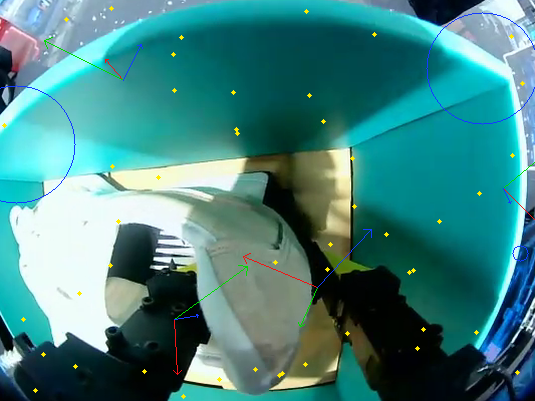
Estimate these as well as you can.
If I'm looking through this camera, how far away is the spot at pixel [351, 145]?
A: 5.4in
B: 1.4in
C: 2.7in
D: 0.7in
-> A
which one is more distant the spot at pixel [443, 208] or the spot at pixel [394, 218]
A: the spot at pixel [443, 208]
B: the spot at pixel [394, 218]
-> B
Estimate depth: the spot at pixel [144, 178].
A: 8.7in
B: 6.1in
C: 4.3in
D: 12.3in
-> B
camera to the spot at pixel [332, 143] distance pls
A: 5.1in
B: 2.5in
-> A
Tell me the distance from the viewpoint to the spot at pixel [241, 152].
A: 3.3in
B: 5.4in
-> B
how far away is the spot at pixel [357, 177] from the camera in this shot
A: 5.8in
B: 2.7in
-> A
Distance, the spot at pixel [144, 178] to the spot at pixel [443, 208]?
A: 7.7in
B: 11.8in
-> A
